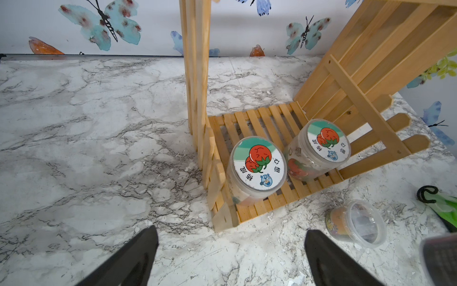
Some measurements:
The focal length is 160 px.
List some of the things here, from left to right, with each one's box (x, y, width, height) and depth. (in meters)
wooden shelf rack: [180, 0, 277, 231]; 0.238 m
clear plastic jar: [226, 136, 61, 70]; 0.220 m
clear plastic jar: [284, 119, 67, 62]; 0.257 m
clear plastic cup: [326, 200, 61, 48]; 0.266 m

